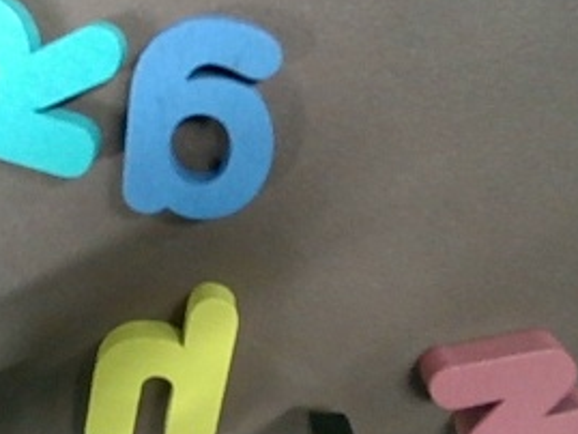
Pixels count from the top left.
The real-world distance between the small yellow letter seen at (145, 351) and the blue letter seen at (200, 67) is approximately 0.05 m.
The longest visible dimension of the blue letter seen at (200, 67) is 0.03 m.
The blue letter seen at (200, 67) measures 0.02 m across.
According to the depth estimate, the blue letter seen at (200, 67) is 0.14 m from the camera.
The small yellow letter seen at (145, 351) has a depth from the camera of 0.14 m.
